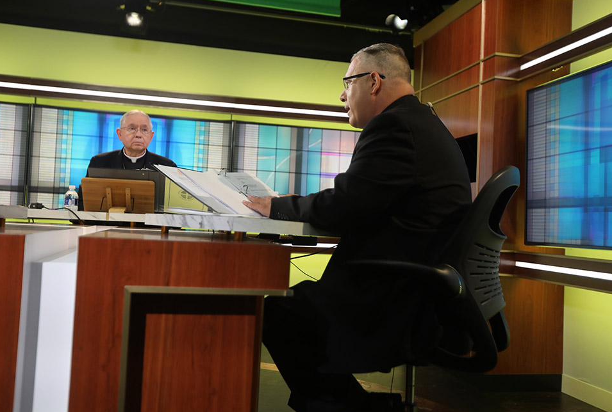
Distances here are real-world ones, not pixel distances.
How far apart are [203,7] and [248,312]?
4362 mm

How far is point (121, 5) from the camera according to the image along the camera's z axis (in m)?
4.76

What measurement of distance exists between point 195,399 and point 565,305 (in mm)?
2949

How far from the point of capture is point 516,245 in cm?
348

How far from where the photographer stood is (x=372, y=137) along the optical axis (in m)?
1.59

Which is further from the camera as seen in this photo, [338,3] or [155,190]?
[338,3]

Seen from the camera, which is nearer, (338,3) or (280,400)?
(280,400)

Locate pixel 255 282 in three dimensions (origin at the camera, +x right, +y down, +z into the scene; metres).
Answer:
(-0.14, 0.21, 1.45)

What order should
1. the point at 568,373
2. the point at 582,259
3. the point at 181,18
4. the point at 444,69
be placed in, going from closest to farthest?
the point at 582,259
the point at 568,373
the point at 444,69
the point at 181,18

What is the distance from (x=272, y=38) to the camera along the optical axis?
5.36 meters

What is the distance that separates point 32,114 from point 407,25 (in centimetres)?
356

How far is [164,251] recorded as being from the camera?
4.63 ft

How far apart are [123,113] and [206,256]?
153 inches

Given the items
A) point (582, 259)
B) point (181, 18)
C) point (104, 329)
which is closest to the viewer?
point (104, 329)

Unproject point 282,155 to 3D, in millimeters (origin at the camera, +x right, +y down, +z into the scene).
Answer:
(-232, -497, 5132)

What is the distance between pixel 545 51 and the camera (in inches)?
127

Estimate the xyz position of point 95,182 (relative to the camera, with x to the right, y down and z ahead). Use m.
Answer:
(-1.25, -0.14, 3.13)

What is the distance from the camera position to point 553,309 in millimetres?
3564

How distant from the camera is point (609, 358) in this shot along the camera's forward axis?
3.19 meters

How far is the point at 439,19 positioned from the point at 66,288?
151 inches

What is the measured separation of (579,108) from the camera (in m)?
2.97

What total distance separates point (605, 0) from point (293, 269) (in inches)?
139

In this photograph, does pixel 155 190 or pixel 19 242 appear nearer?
pixel 19 242
